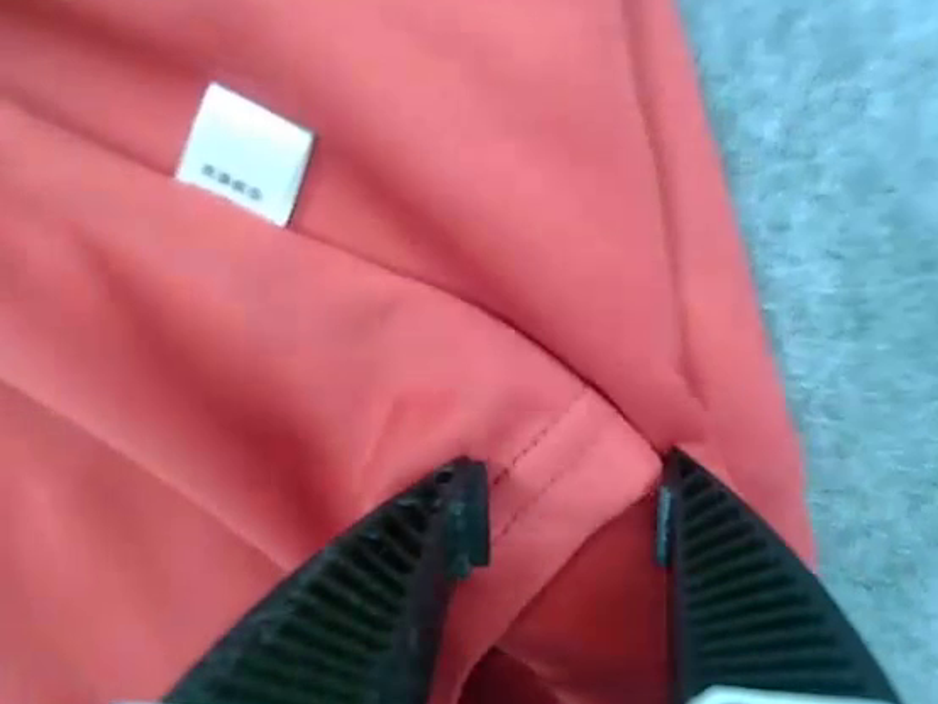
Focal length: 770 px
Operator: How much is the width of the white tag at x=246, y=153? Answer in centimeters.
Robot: Around 1.9 centimeters
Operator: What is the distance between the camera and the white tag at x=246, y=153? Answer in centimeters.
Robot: Around 12.4 centimeters
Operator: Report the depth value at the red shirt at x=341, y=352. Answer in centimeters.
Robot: Around 13.2 centimeters
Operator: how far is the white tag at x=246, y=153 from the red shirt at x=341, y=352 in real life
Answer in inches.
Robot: Around 1.4 inches
